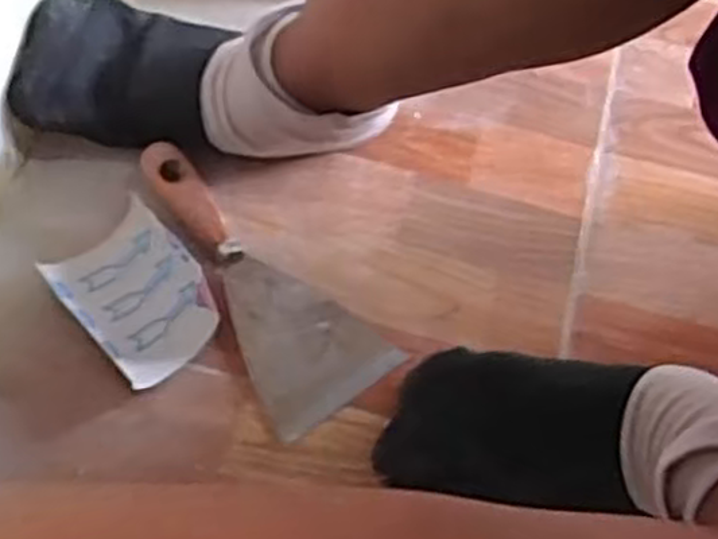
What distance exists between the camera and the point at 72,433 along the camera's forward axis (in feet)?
1.766

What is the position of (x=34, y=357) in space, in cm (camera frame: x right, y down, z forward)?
(-19.0, 5.2, 56.1)

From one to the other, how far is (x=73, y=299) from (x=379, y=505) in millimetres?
315

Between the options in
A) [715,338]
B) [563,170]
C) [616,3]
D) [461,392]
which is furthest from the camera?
[563,170]

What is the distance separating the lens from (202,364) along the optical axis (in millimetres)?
562

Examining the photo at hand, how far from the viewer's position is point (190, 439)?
54.0 cm

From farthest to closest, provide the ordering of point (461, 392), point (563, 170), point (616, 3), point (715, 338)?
point (563, 170) > point (715, 338) > point (461, 392) > point (616, 3)

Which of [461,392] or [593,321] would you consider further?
[593,321]

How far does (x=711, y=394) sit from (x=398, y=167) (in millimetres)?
259

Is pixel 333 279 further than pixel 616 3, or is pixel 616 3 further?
pixel 333 279

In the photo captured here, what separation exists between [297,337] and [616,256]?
213 millimetres

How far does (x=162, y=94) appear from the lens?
1.979 feet

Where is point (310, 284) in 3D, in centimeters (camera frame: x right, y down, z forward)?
(-3.0, 1.0, 58.8)

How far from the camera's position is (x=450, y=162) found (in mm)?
643

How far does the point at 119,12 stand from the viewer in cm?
61.5

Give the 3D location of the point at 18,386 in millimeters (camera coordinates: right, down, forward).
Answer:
(-196, 67, 551)

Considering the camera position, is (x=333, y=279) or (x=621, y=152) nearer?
(x=333, y=279)

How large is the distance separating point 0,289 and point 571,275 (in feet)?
1.158

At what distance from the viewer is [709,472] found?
42.7cm

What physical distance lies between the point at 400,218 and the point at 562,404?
0.572ft

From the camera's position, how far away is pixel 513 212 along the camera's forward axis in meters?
0.630

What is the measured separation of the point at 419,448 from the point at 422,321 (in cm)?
9.3

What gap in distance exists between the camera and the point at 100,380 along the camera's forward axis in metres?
0.562
